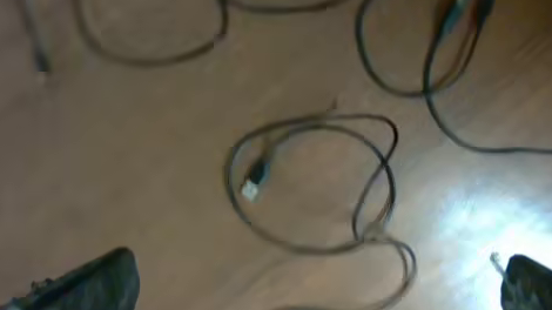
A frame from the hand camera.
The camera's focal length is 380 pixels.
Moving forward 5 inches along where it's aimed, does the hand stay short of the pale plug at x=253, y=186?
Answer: Yes
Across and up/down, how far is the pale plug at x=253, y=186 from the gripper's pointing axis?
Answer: 2.6 inches left, then 4.6 inches down
